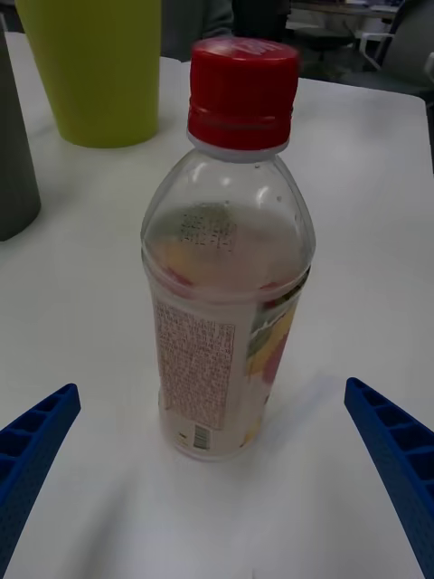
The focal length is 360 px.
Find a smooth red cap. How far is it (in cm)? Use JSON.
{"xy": [232, 93], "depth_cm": 9.3}
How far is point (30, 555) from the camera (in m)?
0.184
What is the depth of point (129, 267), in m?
0.344
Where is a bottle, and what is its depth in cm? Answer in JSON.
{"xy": [226, 254], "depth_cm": 11.3}
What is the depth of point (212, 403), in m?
0.172
